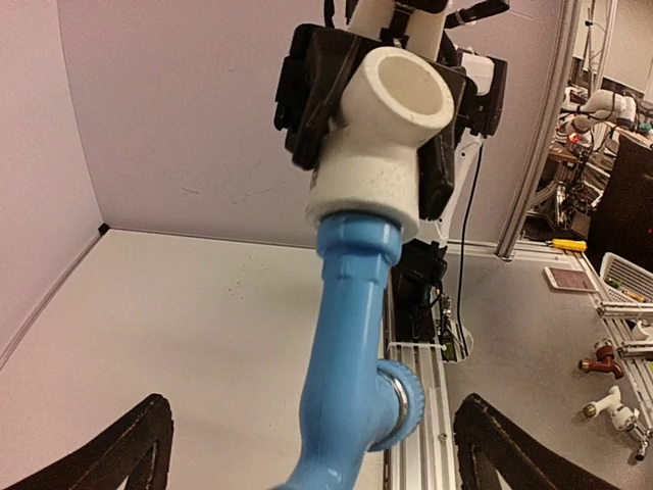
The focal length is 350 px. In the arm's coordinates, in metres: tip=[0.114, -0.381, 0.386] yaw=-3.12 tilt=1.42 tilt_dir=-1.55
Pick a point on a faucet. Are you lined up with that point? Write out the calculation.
Faucet: pixel (352, 347)
Going straight down, the gripper lands at: (319, 414)
Gap right in the image: about 0.007 m
Gap up in the image: about 0.008 m
Image right, in the arm's axes = (cos(yaw), sin(yaw)) = (cos(-3.12), sin(-3.12)) = (-1.000, -0.022)
Image up, in the arm's axes = (-sin(yaw), cos(yaw)) = (0.022, -1.000)
Move = gap right * image right + gap up * image up = 0.007 * (-1.000, -0.022) + 0.008 * (0.022, -1.000) = (-0.007, -0.008) m
New position = tip + move = (0.114, -0.381) + (-0.007, -0.008) = (0.107, -0.389) m
Length of the move = sqrt((-0.007)^2 + (-0.008)^2) = 0.011 m
Lined up (within 0.02 m)? 0.011 < 0.02, so yes
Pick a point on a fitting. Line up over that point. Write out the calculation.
Fitting: pixel (383, 143)
Going straight down, the gripper lands at: (319, 414)
Gap right in the image: about 0.016 m
Gap up in the image: about 0.052 m
Image right, in the arm's axes = (cos(yaw), sin(yaw)) = (cos(-3.12), sin(-3.12)) = (-1.000, -0.022)
Image up, in the arm's axes = (-sin(yaw), cos(yaw)) = (0.022, -1.000)
Move = gap right * image right + gap up * image up = 0.016 * (-1.000, -0.022) + 0.052 * (0.022, -1.000) = (-0.015, -0.052) m
New position = tip + move = (0.114, -0.381) + (-0.015, -0.052) = (0.099, -0.433) m
Length of the move = sqrt((-0.015)^2 + (-0.052)^2) = 0.054 m
Lined up already (within 0.02 m)? 0.054 >= 0.02, so no
